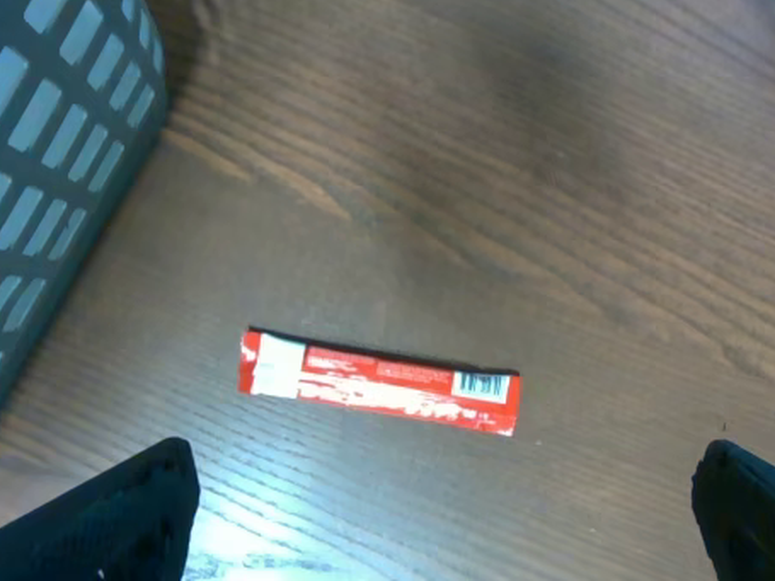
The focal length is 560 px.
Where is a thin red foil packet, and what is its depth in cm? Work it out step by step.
Position in the image: (455, 394)
Edges: (240, 359), (517, 404)
Apparent size = √((517 - 240)² + (404 - 359)²) = 281 px
Physical size ≈ 16.0 cm
Distance = focal length × physical size / apparent size = 560 × 16.0 / 281 = 31.9 cm
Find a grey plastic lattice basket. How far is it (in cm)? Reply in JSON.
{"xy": [31, 86], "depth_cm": 19.5}
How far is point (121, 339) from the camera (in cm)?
30.5
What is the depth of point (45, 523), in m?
0.065
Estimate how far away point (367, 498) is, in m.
0.308
